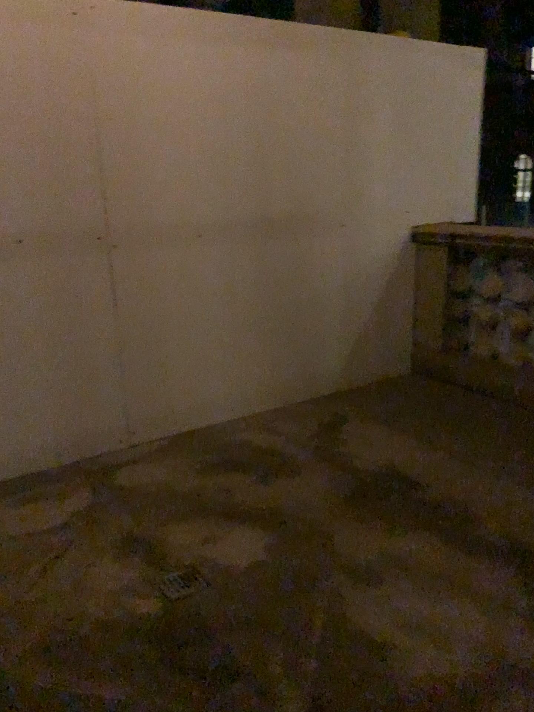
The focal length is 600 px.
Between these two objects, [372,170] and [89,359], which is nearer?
[89,359]

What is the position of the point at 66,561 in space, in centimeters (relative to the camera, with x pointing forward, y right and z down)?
(215, -72, 77)

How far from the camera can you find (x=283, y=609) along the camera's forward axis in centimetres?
190

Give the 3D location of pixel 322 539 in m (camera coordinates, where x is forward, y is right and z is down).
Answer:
(2.26, 0.21, 0.72)

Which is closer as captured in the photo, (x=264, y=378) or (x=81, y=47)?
(x=81, y=47)

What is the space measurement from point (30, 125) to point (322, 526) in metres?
2.08

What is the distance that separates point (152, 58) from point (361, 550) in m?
2.34

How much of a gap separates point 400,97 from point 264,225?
1.18 m

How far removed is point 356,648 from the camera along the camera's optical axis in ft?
5.68

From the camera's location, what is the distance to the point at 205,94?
2945 mm

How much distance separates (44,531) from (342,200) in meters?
2.37

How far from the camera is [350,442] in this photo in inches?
121

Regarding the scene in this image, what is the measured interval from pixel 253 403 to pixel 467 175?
81.8 inches

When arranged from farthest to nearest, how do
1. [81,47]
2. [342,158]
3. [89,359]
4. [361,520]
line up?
[342,158]
[89,359]
[81,47]
[361,520]

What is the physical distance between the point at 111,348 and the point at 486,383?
226 centimetres

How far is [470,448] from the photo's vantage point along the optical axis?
2.97 meters

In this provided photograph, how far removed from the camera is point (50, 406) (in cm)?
284

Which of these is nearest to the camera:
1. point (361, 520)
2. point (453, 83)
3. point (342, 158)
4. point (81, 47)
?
point (361, 520)

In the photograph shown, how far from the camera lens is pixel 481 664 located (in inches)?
65.4

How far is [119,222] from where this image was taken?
9.36 ft

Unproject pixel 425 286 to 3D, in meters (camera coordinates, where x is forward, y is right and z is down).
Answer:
(3.95, 1.06, -0.41)

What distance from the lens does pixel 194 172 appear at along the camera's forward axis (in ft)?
9.89

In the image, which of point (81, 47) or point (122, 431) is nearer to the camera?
point (81, 47)
